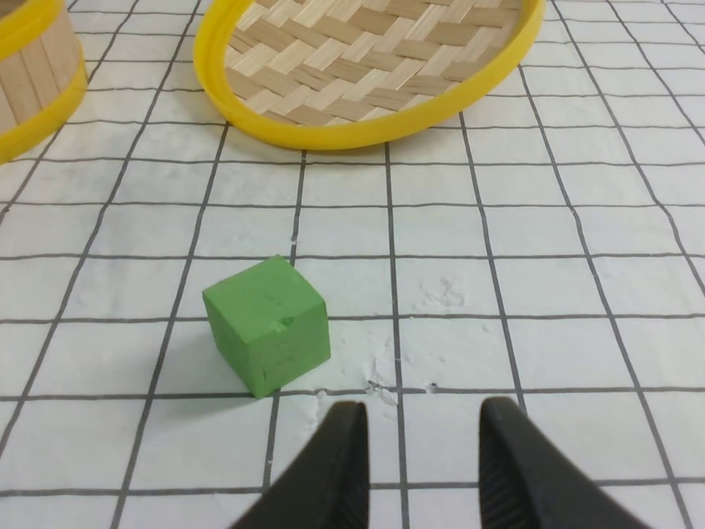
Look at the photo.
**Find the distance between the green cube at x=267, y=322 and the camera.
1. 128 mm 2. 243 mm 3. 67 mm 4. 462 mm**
2.

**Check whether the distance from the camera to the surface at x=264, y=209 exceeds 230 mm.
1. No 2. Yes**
2.

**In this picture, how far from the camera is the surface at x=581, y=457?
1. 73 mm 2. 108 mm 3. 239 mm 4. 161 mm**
3.

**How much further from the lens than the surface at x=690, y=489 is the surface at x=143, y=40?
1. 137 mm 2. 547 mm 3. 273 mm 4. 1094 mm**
3.

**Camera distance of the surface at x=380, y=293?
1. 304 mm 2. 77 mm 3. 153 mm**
1.

